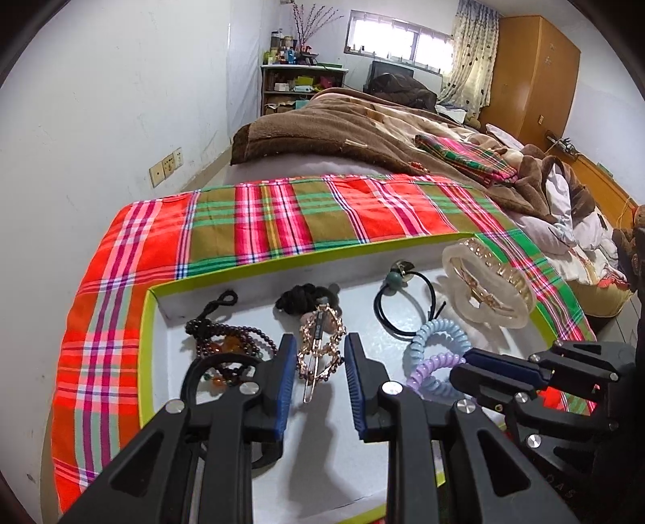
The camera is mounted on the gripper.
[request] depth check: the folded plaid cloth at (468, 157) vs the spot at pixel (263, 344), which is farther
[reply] The folded plaid cloth at (468, 157)
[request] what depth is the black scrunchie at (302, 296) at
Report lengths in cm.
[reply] 15.5 cm
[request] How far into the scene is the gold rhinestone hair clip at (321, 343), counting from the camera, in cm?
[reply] 14.1 cm
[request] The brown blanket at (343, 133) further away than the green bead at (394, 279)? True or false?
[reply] True
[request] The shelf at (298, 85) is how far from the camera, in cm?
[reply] 168.0 cm
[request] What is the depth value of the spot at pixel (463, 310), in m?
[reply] 0.174 m
